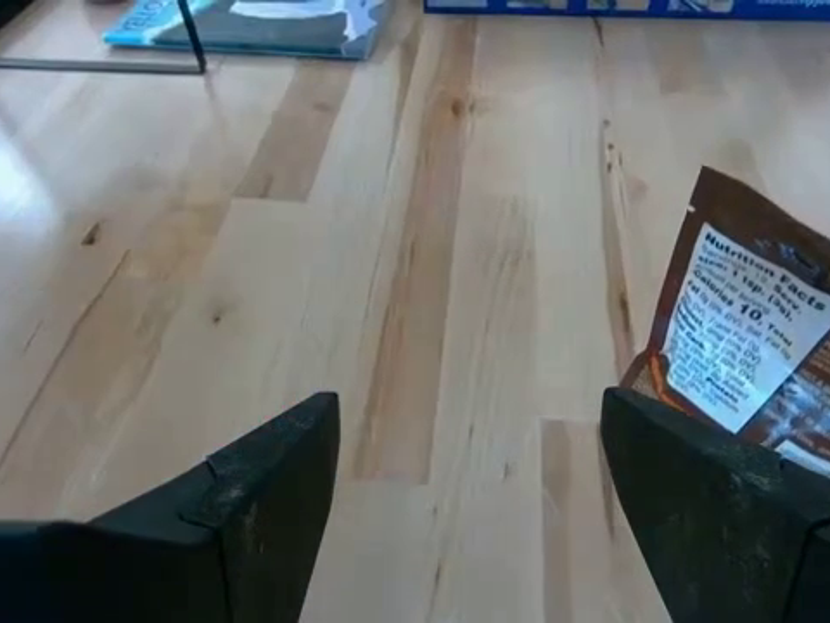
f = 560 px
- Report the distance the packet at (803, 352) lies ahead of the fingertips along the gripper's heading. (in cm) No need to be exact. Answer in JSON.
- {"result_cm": 4}
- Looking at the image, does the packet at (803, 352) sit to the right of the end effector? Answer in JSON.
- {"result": true}
